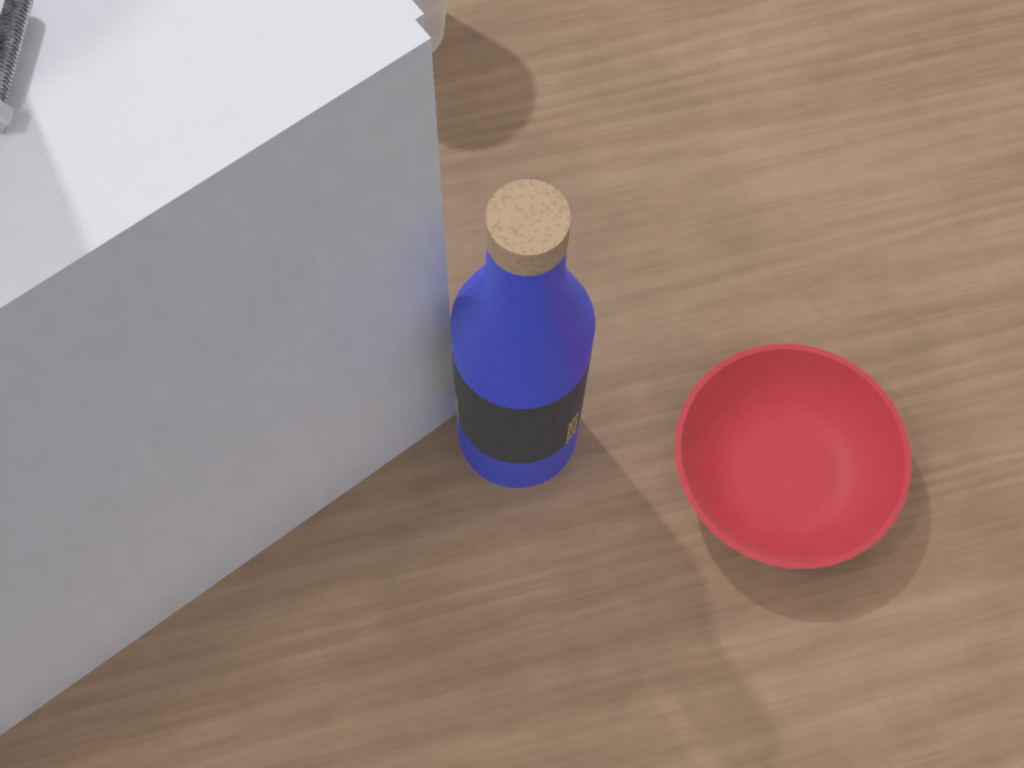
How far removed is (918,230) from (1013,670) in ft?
0.769

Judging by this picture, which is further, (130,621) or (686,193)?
(686,193)

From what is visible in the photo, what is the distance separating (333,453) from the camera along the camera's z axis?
2.123ft

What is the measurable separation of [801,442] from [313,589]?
25.2 centimetres

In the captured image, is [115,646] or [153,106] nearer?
[153,106]

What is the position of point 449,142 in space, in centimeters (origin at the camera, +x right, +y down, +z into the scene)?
(-3.4, -13.2, 77.5)

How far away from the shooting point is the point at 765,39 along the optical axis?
80.1 cm

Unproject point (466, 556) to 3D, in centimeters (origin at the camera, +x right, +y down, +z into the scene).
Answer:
(-2.2, 8.4, 69.3)

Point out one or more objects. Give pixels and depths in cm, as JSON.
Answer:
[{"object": "bottle", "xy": [521, 342], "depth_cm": 55.5}]

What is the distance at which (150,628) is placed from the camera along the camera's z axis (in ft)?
2.221

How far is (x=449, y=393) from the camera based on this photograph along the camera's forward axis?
686 millimetres

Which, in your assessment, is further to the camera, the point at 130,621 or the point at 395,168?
the point at 130,621

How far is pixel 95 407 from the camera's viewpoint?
464 millimetres

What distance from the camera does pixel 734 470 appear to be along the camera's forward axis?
2.315 feet

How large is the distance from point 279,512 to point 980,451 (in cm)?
34.9

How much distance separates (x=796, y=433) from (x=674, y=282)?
102 mm

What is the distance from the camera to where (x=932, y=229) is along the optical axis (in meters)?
0.760

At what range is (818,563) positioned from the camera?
26.05 inches
